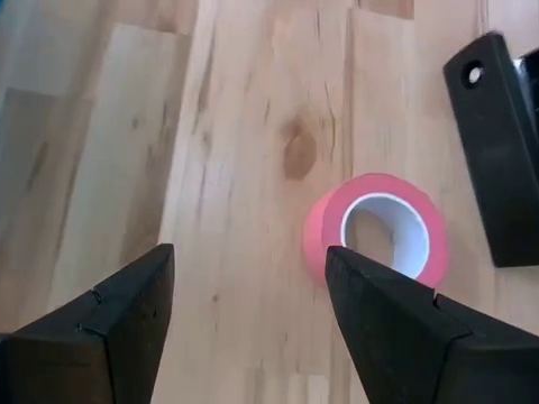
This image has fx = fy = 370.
Question: To slide the pink tape roll toward the stapler, which way do I push it, right or left, from the camera's view?
Answer: Right

Question: To get the pink tape roll out of the picture by the longest sideways route, do I slide it right or left?
Answer: Left

Question: Mirror this picture across its vertical midline: is the stapler now right or left of centre?
Answer: Left

